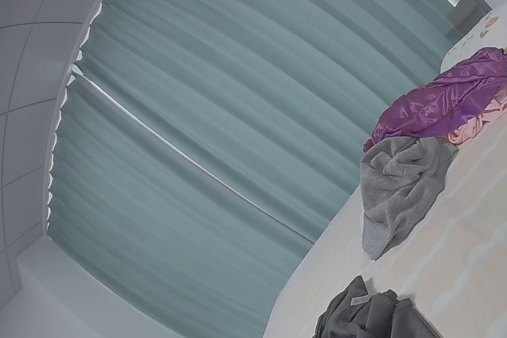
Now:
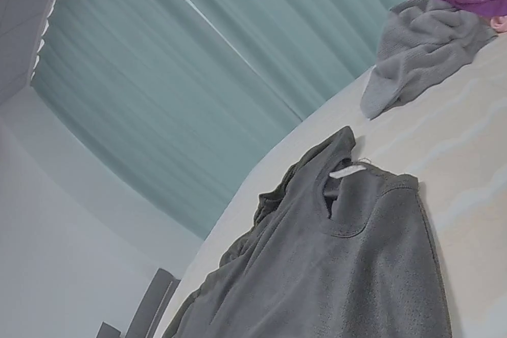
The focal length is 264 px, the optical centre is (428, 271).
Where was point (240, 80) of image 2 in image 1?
[248, 218]
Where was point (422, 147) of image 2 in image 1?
[426, 301]
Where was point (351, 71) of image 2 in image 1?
[343, 189]
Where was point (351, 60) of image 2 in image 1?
[340, 179]
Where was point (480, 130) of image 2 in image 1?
[467, 284]
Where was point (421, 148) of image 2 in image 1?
[425, 302]
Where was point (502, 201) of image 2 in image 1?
out of view
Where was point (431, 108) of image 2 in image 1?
[423, 252]
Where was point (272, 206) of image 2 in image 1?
out of view
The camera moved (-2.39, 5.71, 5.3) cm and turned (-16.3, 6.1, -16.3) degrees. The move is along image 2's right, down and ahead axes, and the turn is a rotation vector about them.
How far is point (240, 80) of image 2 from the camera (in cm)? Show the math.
In image 1: (248, 218)
Lens distortion: too large to triangulate
Depth by eye ≈ 114.7 cm
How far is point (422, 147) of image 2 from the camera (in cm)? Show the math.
In image 1: (426, 301)
Lens distortion: too large to triangulate
Depth by eye ≈ 21.9 cm
